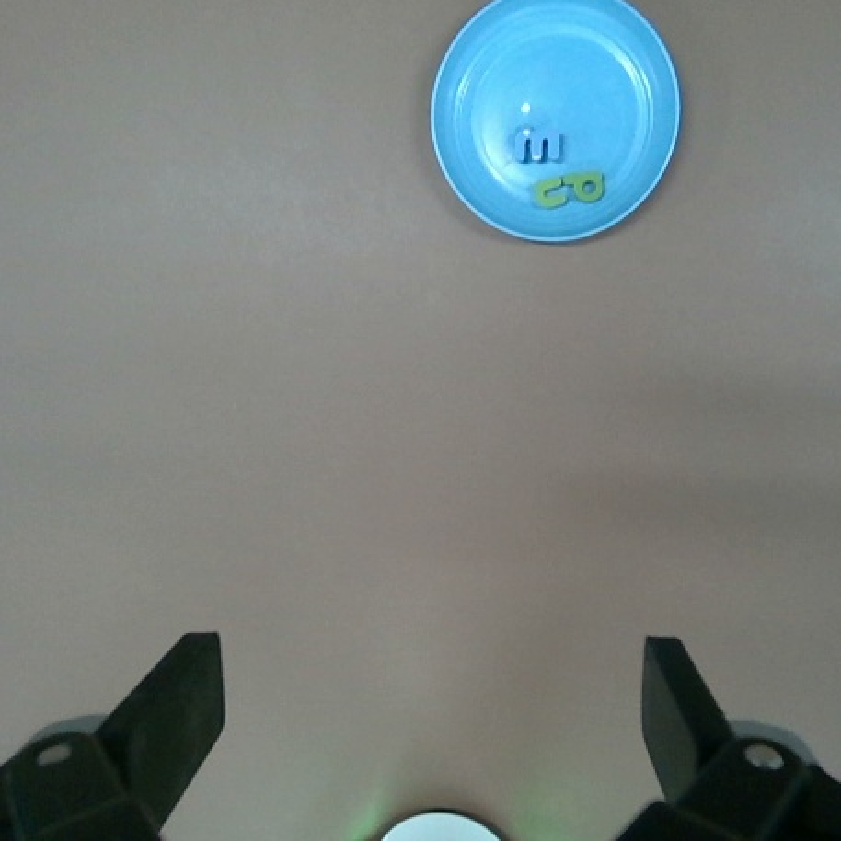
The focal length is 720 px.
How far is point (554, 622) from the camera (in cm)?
67.2
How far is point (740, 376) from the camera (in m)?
0.622
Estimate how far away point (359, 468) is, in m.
0.658
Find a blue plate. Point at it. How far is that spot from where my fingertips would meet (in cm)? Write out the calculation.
Where the fingertips would meet: at (432, 676), depth: about 16.4 cm
Blue plate: at (556, 111), depth: about 58.9 cm
Forward = object depth - fingertip depth = 58.9 - 16.4 = 42.5 cm
Right of the fingertips: about 7.6 cm
Down from the fingertips: about -30.7 cm
Total distance = sqrt(forward^2 + right^2 + down^2) = sqrt(42.5^2 + 7.6^2 + (-30.7)^2) = 53.0 cm
